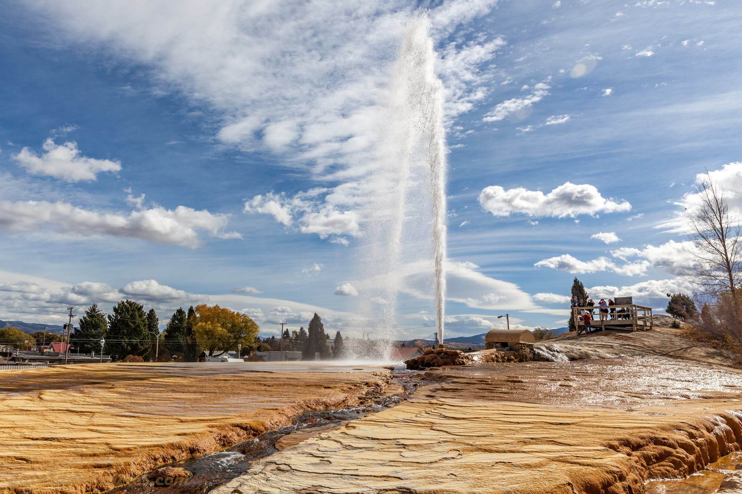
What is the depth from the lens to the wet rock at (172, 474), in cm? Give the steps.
Edge pixels: (149, 473), (190, 475)
Real size across the view ≈ 33.6 cm
Apparent size = sqrt((190 - 149)^2 + (475 - 473)^2) = 41 px
Focal length ≈ 430 px
Depth = focal length * real size / apparent size = 430 * 33.6 / 41 = 352.4 cm
